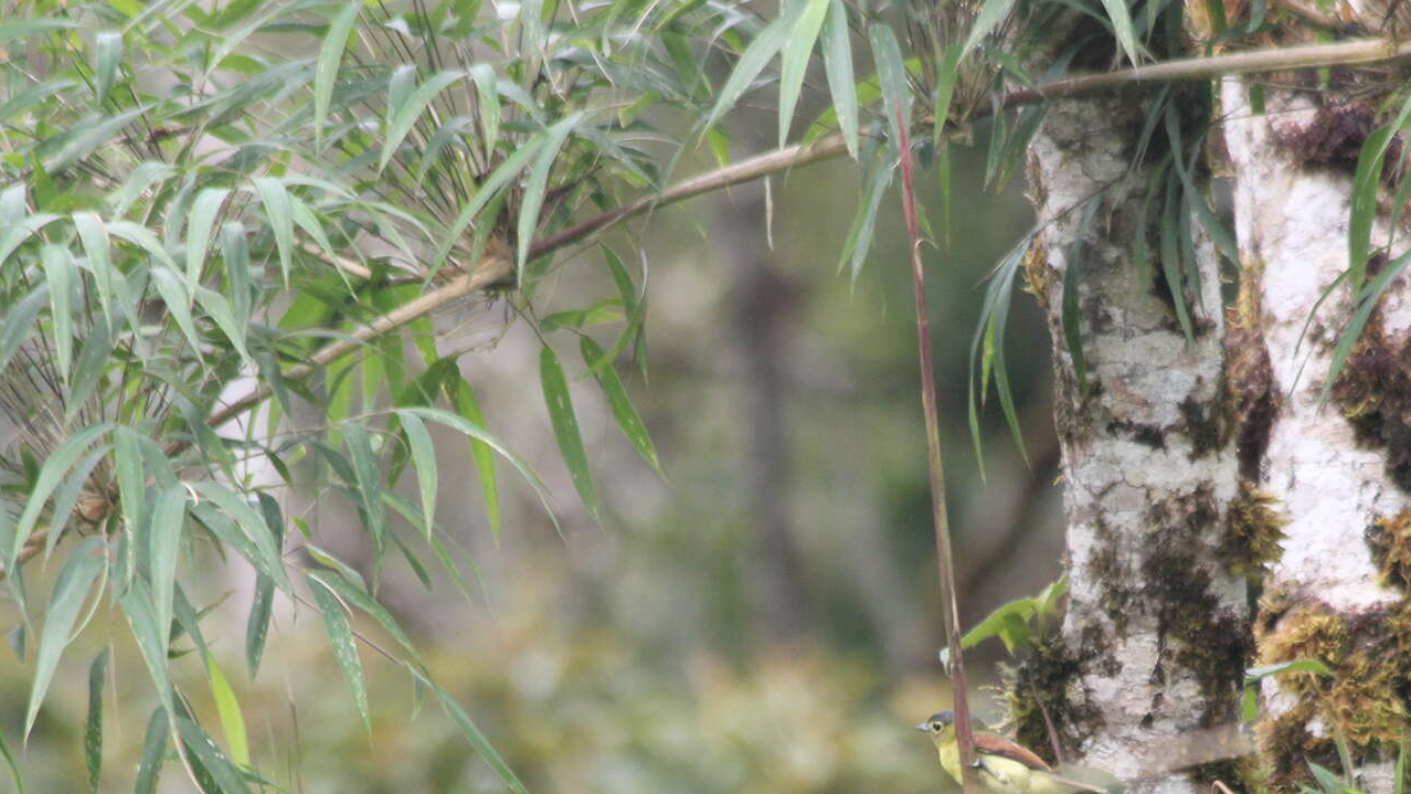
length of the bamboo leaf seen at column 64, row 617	0.10 m
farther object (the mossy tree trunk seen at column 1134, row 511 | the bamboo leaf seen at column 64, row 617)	the mossy tree trunk
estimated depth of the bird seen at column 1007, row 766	1.41 m
